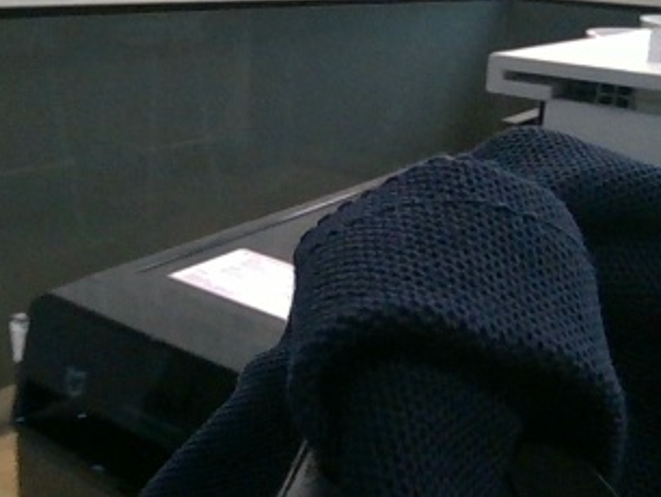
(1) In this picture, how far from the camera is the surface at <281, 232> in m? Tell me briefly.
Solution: The camera is 0.658 meters from the surface at <281, 232>.
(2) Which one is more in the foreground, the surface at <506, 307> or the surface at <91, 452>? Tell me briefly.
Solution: The surface at <506, 307> is closer.
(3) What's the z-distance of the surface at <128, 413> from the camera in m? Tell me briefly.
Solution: Around 0.474 meters.
